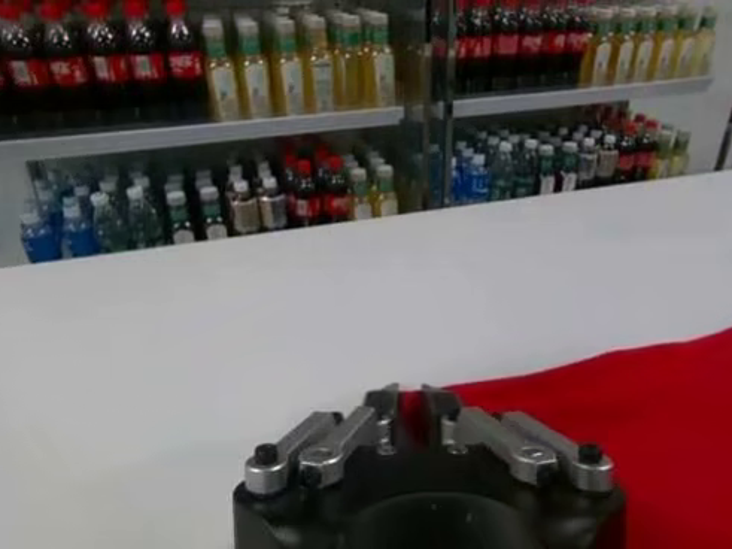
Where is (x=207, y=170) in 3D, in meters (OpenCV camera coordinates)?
(-0.413, -0.271, 1.305)

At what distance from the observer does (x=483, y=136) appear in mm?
1393

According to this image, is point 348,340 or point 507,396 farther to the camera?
point 348,340

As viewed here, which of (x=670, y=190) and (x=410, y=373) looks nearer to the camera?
(x=410, y=373)

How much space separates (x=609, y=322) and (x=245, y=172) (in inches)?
44.75

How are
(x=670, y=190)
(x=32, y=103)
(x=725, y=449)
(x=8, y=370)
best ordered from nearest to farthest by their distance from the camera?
1. (x=725, y=449)
2. (x=8, y=370)
3. (x=670, y=190)
4. (x=32, y=103)

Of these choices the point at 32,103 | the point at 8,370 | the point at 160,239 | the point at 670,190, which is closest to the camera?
the point at 8,370

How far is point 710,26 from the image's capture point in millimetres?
1358

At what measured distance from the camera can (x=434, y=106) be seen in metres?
1.105

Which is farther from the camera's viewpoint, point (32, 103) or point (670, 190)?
point (32, 103)

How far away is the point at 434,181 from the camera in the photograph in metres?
1.194

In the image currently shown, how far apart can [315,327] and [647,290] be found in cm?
20.8

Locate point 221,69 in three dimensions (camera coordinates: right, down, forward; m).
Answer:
(-0.302, -0.428, 1.041)

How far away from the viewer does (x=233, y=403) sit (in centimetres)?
23.1

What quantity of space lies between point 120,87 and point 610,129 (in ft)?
4.365

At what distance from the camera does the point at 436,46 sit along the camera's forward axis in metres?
1.039

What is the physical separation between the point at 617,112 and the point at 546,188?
16.43 inches

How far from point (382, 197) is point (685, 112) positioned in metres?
1.101

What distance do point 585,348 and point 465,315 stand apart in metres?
0.067

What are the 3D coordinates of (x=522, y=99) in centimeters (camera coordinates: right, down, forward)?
(40.0, -44.6, 124.4)

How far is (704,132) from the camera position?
5.017ft

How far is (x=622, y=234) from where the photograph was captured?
14.60 inches

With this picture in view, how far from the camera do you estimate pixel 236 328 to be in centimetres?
28.2
